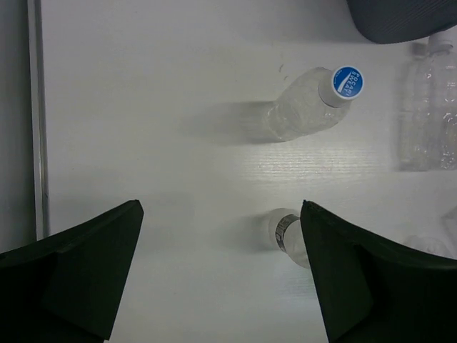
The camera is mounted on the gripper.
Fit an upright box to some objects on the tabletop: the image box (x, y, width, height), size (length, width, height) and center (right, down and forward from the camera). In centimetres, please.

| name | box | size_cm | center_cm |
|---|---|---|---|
| clear plastic bottle | [264, 66, 100, 75] | [5.5, 3.8, 21.0] | [8.1, -6.8, 32.9] |

